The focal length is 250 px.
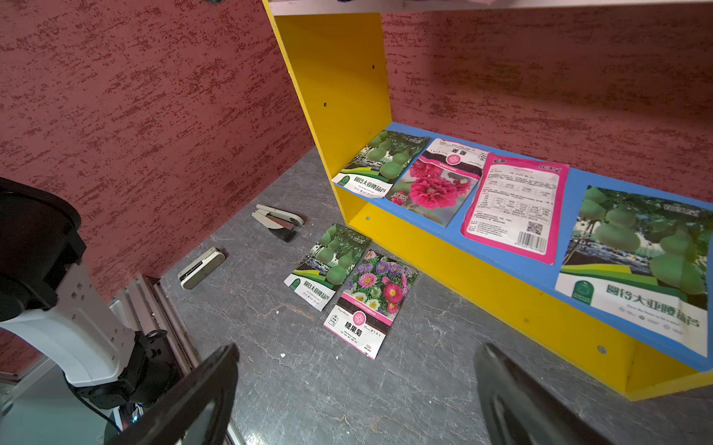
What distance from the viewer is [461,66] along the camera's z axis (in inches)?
20.56

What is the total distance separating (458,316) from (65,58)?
808mm

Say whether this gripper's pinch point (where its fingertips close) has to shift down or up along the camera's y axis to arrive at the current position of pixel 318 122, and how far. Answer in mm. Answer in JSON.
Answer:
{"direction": "up", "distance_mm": 197}

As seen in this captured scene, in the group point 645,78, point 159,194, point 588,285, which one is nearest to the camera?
point 588,285

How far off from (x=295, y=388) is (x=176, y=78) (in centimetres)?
65.5

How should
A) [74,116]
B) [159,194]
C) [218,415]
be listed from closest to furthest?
[218,415]
[74,116]
[159,194]

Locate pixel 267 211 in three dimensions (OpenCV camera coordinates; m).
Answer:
(-0.223, -0.015, 0.661)

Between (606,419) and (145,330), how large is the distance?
2.667 ft

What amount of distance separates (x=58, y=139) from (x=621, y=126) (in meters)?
1.009

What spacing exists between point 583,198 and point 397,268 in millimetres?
302

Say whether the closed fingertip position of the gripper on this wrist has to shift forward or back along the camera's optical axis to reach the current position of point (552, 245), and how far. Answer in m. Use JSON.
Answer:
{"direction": "forward", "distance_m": 0.217}

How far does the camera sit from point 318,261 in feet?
1.818

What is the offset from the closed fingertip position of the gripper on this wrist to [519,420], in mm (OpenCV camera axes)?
(46, 2, -25)

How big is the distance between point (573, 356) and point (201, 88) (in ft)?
2.845

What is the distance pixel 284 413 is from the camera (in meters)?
0.395

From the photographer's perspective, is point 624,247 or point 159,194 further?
point 159,194

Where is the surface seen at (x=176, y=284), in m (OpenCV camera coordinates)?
(-0.430, 0.153, 0.612)

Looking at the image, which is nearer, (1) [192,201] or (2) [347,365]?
(2) [347,365]

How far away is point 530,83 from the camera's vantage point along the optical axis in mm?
463

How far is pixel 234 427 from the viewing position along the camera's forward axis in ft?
1.312

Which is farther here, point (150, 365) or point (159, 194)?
point (159, 194)

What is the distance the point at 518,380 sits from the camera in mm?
74

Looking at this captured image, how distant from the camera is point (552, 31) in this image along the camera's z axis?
398 mm

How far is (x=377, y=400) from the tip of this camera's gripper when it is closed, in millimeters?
354

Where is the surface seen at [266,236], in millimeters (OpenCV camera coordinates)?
(-218, 44, 641)

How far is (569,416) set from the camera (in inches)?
2.49

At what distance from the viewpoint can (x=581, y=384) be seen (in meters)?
0.337
